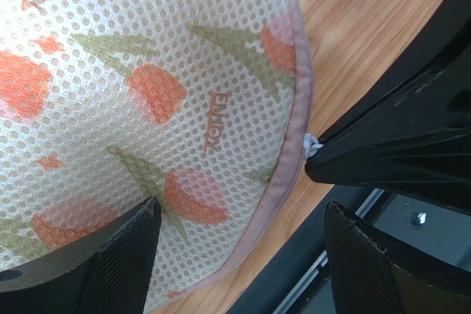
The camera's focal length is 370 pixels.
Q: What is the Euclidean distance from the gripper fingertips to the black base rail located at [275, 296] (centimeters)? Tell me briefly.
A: 6.3 cm away.
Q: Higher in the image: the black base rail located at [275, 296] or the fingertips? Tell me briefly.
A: The fingertips are higher in the image.
